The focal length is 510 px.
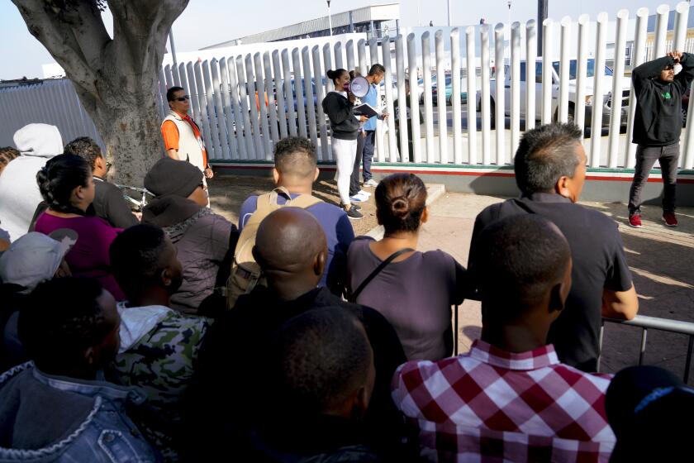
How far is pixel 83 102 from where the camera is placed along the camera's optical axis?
755 cm

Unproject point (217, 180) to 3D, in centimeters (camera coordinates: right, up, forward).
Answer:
(-258, 101, 1023)

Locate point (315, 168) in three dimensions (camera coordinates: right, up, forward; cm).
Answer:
(-19, 37, 301)

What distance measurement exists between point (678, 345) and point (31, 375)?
13.5ft

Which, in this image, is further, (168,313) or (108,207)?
(108,207)

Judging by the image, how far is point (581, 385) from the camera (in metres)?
1.35

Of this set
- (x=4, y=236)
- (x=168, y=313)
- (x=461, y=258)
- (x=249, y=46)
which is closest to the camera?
(x=168, y=313)

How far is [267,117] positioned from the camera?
9.59m

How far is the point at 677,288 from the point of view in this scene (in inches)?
185

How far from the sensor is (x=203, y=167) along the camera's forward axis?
6281 mm

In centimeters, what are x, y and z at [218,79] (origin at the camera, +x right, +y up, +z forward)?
(-250, 295, 996)

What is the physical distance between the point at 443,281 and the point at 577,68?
597 cm

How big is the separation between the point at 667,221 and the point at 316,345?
624 cm

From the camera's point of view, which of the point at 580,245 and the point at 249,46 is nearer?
the point at 580,245

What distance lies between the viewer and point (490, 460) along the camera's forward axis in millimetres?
1378

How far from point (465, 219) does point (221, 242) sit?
15.9 feet

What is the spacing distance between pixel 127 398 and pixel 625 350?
356 centimetres

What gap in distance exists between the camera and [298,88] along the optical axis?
8945 mm

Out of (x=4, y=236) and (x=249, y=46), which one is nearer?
(x=4, y=236)

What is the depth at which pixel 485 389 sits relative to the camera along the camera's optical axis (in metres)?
1.38

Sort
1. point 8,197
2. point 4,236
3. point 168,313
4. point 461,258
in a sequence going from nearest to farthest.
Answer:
point 168,313
point 4,236
point 8,197
point 461,258

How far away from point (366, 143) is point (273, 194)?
5.67m

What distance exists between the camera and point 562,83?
23.1 ft
